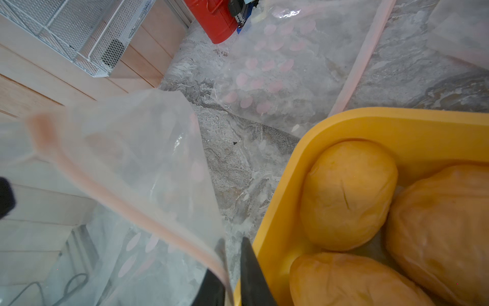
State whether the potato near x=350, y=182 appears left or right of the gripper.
Right, as far as I can tell.

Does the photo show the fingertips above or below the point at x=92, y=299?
In the photo, the fingertips are above the point at x=92, y=299.

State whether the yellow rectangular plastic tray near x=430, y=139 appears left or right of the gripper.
Right, as far as I can tell.

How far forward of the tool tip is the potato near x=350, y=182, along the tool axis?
Roughly 4.0 centimeters ahead of the tips.

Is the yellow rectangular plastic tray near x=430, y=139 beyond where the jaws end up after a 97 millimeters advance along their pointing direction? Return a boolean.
False

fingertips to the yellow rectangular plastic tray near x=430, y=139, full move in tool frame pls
Shift 13.4 centimeters right, 4.2 centimeters up and 4.7 centimeters forward.

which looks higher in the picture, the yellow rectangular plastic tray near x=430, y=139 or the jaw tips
In the picture, the yellow rectangular plastic tray near x=430, y=139 appears higher than the jaw tips.

